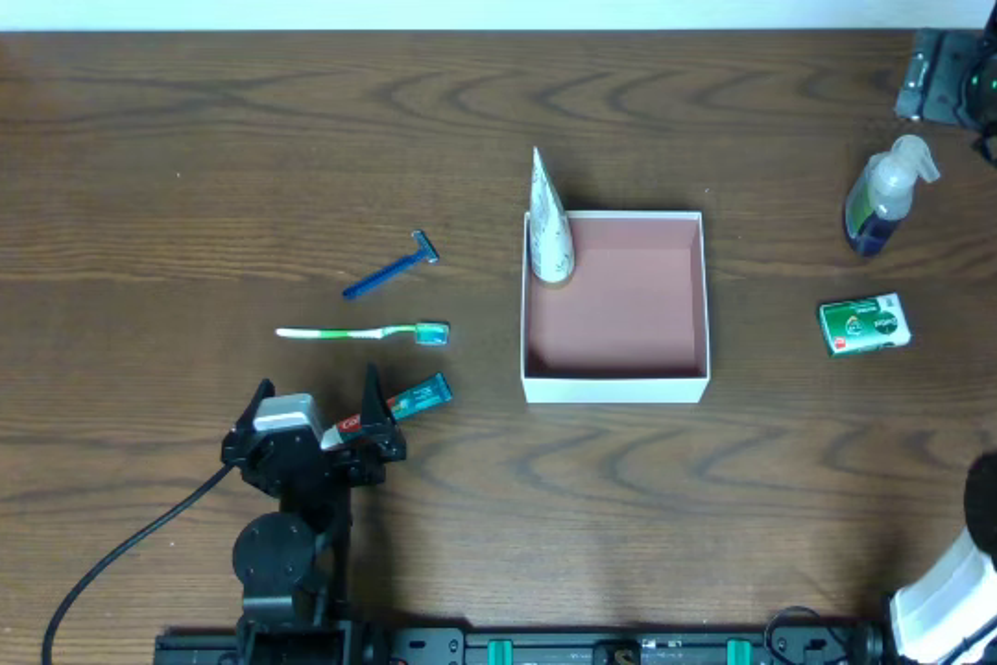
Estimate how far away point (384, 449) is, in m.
0.729
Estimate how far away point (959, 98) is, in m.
0.649
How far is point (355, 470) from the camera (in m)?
0.707
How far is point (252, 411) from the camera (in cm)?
72.2
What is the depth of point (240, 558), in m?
0.588
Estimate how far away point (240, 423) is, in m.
0.712
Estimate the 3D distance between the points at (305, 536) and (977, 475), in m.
0.447
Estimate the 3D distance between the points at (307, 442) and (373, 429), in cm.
5.6
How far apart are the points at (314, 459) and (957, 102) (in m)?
0.581
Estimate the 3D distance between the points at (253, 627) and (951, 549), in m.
0.520
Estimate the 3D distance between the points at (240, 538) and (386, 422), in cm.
15.0
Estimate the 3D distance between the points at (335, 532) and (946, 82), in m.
0.595
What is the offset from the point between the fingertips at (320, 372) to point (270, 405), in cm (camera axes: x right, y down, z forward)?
-4.4, 3.0, -0.4
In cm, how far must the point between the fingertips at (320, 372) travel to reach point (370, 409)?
8.1
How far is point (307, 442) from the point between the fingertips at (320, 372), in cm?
8.2
